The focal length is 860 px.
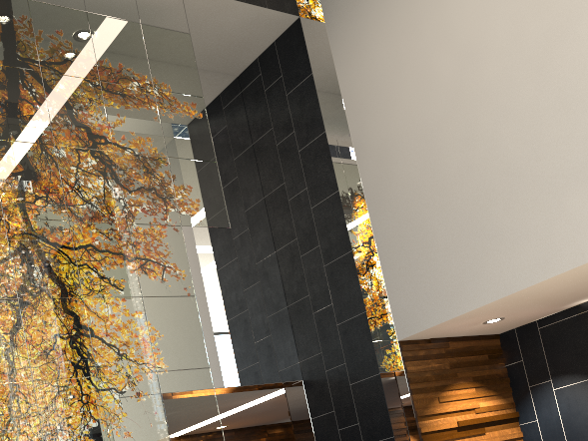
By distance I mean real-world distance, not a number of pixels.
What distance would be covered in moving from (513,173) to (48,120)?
3.34 metres

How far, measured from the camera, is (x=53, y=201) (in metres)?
6.28

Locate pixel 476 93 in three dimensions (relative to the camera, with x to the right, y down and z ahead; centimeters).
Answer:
(135, -92, 661)

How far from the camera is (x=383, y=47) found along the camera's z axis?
293 inches

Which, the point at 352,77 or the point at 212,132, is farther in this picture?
the point at 212,132

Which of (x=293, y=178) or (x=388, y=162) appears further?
(x=293, y=178)

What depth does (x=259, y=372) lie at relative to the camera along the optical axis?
7845 mm

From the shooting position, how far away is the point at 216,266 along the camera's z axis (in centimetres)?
803

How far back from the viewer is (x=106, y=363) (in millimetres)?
5999

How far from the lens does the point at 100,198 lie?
6513mm

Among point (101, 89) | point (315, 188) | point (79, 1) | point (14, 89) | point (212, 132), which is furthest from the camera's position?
point (212, 132)

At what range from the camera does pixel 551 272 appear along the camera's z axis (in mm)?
5957

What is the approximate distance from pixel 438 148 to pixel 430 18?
0.98 m

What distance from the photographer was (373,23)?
755 cm

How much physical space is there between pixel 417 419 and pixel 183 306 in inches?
83.4

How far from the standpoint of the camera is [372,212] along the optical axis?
7447mm

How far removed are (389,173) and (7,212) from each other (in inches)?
119

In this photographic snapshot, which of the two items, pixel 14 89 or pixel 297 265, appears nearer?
pixel 14 89

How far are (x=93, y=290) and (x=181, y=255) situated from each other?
2.66 feet

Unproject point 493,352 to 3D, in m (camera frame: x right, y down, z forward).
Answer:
(1.83, 1.19, 7.76)

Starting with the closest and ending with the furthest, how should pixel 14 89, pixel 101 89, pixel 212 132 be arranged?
pixel 14 89 < pixel 101 89 < pixel 212 132

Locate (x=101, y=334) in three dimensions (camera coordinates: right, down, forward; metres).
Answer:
(-1.35, 0.80, 6.07)

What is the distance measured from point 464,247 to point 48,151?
10.2 ft
